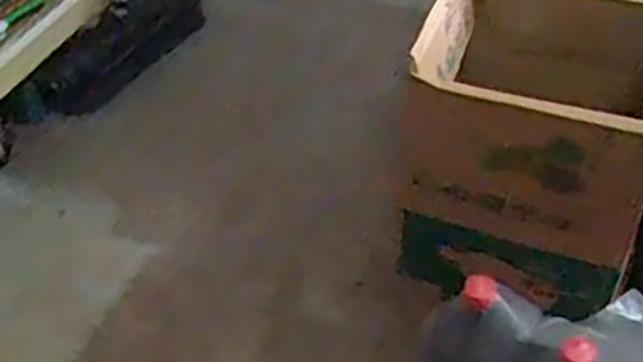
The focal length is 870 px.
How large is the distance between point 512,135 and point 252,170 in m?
0.748

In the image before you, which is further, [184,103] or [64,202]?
[184,103]

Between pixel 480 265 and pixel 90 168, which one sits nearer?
pixel 480 265

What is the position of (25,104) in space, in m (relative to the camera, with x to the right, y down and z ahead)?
(-0.457, -0.119, 1.387)

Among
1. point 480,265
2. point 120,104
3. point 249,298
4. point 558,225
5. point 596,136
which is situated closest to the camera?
point 596,136

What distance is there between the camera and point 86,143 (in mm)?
1435

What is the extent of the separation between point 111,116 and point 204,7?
0.267 metres

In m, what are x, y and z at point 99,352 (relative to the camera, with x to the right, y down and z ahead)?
(-0.283, 0.220, 1.148)

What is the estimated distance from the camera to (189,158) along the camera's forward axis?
1.450 metres

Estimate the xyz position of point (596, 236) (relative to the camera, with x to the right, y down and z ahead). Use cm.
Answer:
(25.3, 5.2, 78.1)

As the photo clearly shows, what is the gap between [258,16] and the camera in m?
1.595

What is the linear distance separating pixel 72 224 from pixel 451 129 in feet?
2.313

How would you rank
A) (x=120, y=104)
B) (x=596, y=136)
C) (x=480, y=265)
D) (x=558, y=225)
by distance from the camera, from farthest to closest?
(x=120, y=104) > (x=480, y=265) > (x=558, y=225) > (x=596, y=136)

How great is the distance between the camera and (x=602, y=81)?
0.916 metres

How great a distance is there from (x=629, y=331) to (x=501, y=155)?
0.193 metres

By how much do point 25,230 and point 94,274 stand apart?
135 mm

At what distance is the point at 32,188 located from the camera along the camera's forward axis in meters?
1.361

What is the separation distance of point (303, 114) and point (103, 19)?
358 millimetres

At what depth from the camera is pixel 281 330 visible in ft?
3.749

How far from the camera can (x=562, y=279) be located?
0.832 m

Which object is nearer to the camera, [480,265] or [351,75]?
[480,265]

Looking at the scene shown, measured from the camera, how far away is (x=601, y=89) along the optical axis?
928 mm

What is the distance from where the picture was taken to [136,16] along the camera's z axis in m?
1.486
